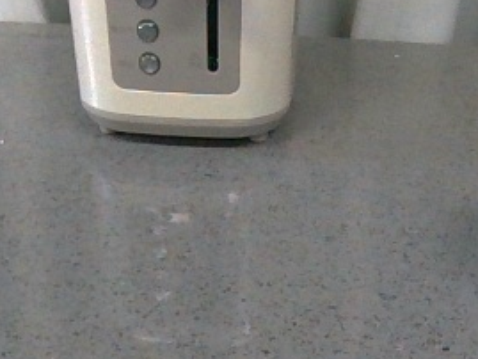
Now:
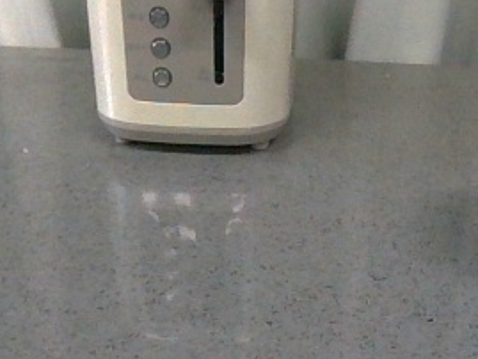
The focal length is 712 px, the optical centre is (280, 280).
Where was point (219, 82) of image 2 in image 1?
[213, 69]
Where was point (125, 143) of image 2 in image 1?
[110, 134]
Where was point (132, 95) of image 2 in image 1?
[117, 82]
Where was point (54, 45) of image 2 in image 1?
[37, 19]
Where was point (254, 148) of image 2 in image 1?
[252, 140]
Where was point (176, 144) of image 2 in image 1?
[166, 135]
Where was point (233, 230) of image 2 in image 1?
[227, 237]
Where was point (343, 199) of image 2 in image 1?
[349, 201]
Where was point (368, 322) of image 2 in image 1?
[377, 351]
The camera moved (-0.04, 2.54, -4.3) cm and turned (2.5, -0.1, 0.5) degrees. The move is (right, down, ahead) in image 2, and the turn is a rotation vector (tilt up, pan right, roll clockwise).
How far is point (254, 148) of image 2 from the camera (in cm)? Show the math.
Match in image 1: (252, 140)
Lens distortion: small
With the camera's turn undone = (252, 140) rotated by (-2.5, 0.1, -0.5) degrees = (252, 172)
Parallax in y = 172 - 148 = 24 px
Pixels from centre = 172 - 280 = -108 px
Depth = (focal length × move down - pixels from centre × move ahead) / parallax = (712 × 2.54 - (-108) × (-4.3)) / 24 = (1808.48 - 464.4) / 24 = 1344.08 / 24 = 56.0 cm
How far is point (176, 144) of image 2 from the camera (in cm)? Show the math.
Match in image 1: (166, 135)
Lens distortion: small
With the camera's turn undone = (166, 135) rotated by (-2.5, 0.1, -0.5) degrees = (167, 168)
Parallax in y = 168 - 144 = 24 px
Pixels from centre = 168 - 280 = -112 px
Depth = (focal length × move down - pixels from centre × move ahead) / parallax = (712 × 2.54 - (-112) × (-4.3)) / 24 = (1808.48 - 481.6) / 24 = 1326.88 / 24 = 55.3 cm
